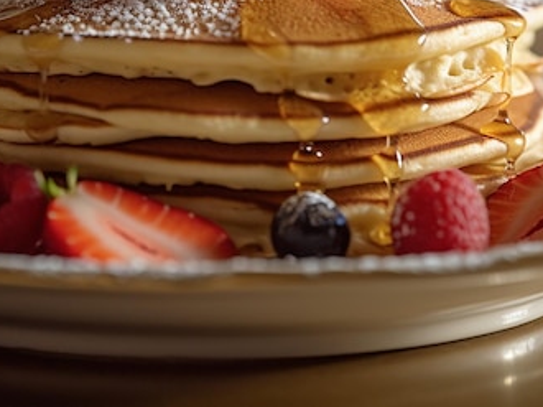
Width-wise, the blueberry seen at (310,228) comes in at 0.014 m.
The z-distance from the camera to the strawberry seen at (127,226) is 0.389 m.
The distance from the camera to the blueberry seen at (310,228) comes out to 0.390 m.
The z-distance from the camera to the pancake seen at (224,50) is 0.401 m.
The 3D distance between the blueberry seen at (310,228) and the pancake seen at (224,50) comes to 0.038 m.
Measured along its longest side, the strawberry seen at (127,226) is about 0.035 m.
